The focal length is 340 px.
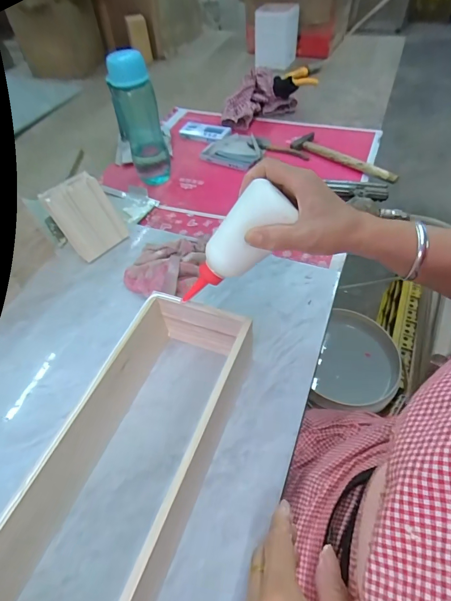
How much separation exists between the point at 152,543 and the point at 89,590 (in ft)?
0.36

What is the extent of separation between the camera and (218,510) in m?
0.34

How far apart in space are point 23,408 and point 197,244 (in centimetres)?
33.5

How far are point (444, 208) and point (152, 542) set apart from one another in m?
1.94

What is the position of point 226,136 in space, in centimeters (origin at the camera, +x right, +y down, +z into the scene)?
(0.3, -40.3, 82.9)

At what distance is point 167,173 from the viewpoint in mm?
768

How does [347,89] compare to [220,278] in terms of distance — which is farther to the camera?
[347,89]

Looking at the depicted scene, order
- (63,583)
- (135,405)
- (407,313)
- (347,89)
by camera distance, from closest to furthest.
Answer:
1. (63,583)
2. (135,405)
3. (407,313)
4. (347,89)

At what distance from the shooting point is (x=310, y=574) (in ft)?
0.97

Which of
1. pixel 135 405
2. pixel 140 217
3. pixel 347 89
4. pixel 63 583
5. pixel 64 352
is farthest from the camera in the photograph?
pixel 347 89

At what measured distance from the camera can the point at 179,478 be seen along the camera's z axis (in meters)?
0.29

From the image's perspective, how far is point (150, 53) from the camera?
1237 mm

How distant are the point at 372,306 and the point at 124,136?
3.879 feet

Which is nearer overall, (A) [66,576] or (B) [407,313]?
(A) [66,576]

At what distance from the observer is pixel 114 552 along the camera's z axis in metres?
0.32

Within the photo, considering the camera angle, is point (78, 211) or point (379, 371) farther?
point (379, 371)

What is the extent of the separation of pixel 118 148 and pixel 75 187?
1.171 feet

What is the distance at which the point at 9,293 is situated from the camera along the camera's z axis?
529 mm

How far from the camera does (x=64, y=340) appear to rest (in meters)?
0.48

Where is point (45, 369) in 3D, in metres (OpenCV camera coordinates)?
(-0.238, 0.091, 0.448)

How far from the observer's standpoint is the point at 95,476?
1.184 feet

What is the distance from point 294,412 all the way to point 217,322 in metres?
0.14

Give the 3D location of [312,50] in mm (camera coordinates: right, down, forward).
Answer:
(296, -847, 1146)
